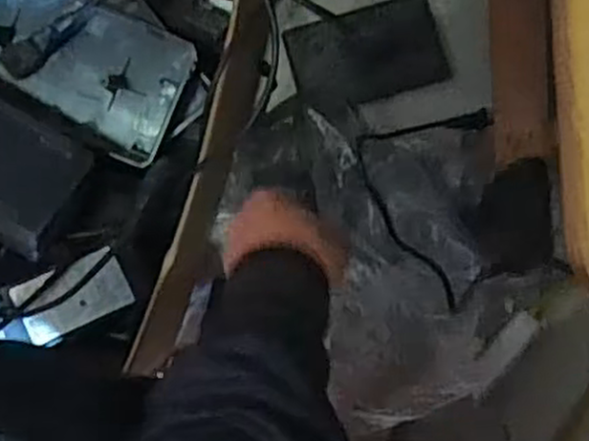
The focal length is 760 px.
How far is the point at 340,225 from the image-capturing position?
2.037 feet

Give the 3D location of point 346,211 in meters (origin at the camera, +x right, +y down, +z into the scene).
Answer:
(0.044, -0.008, 0.635)

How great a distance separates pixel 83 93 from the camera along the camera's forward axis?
0.624 m

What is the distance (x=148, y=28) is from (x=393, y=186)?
0.251 meters

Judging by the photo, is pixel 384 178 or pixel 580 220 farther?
pixel 384 178

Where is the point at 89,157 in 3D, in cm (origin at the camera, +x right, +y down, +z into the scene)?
(-14.9, -4.6, 55.8)

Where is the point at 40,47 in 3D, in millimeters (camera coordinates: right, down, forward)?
(-197, -135, 595)

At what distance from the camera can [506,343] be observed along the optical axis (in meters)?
0.722

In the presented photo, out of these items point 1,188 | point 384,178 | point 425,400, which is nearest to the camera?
point 1,188

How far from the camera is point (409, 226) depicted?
0.641 m

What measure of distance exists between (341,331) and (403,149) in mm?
201

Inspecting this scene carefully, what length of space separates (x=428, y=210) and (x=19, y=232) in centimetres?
32.5

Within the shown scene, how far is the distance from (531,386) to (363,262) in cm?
26.9

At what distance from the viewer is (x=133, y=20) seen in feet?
1.982

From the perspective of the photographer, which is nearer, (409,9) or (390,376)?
(390,376)

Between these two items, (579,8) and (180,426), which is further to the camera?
(180,426)

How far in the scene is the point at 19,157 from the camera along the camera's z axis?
1.749ft

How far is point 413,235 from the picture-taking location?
63.3cm

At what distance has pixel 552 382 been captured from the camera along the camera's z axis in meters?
0.761

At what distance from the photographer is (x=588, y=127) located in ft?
0.808

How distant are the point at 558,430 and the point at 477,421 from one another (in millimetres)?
84

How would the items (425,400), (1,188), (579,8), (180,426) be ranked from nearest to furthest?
(579,8)
(180,426)
(1,188)
(425,400)

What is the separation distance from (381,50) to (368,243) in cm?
25.7
